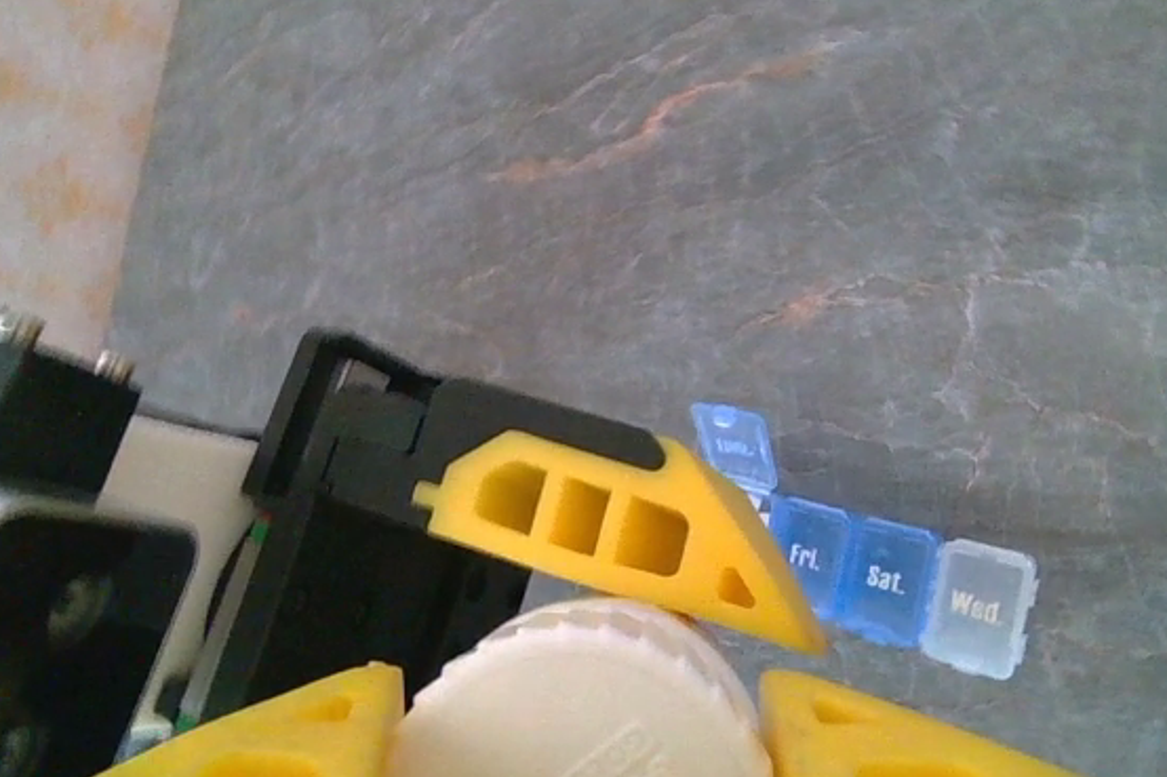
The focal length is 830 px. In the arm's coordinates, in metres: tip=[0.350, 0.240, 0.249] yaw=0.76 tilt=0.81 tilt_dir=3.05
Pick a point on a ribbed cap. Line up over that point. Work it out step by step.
Ribbed cap: pixel (584, 769)
Going straight down, the gripper lands at: (595, 713)
Gap right in the picture ~ 0.007 m
Gap up in the picture ~ -0.001 m
Picture right, in the arm's axes = (cos(yaw), sin(yaw)) = (cos(0.76), sin(0.76)) = (0.725, 0.689)
Picture up, in the arm's axes = (-sin(yaw), cos(yaw)) = (-0.689, 0.725)
Move = gap right * picture right + gap up * picture up = 0.007 * (0.725, 0.689) + (-0.001) * (-0.689, 0.725) = (0.006, 0.004) m
New position = tip + move = (0.350, 0.240) + (0.006, 0.004) = (0.356, 0.244) m
Length of the move = sqrt(0.006**2 + 0.004**2) = 0.007 m
Lined up already (within 0.02 m)? 0.007 < 0.02, so yes
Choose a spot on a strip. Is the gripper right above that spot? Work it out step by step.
Strip: pixel (879, 584)
Going straight down, the gripper lands at: (595, 713)
Gap right in the picture ~ -0.028 m (measured parallel to the ground, though from here the point appears right of the landing spot)
Gap up in the picture ~ -0.003 m
Picture right, in the arm's axes = (cos(yaw), sin(yaw)) = (cos(0.76), sin(0.76)) = (0.725, 0.689)
Picture up, in the arm's axes = (-sin(yaw), cos(yaw)) = (-0.689, 0.725)
Move = gap right * picture right + gap up * picture up = -0.028 * (0.725, 0.689) + (-0.003) * (-0.689, 0.725) = (-0.018, -0.021) m
New position = tip + move = (0.350, 0.240) + (-0.018, -0.021) = (0.332, 0.219) m
Length of the move = sqrt((-0.018)**2 + (-0.021)**2) = 0.028 m
Lined up (within 0.02 m)? 0.028 >= 0.02, so no
